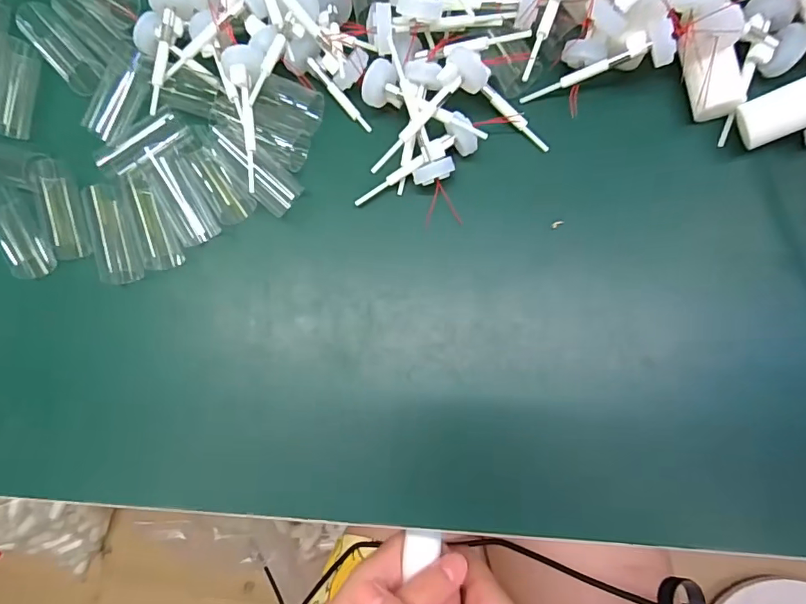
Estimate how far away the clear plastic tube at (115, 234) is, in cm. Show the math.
Edges: (105, 183), (123, 285)
Physical span ≈ 5.5 cm
Span in pixels = sqrt((123 - 105)^2 + (285 - 183)^2) = 104 px
Focal length ≈ 480 px
Distance from the camera = focal length * physical span / span in pixels = 480 * 5.5 / 104 = 25.4 cm
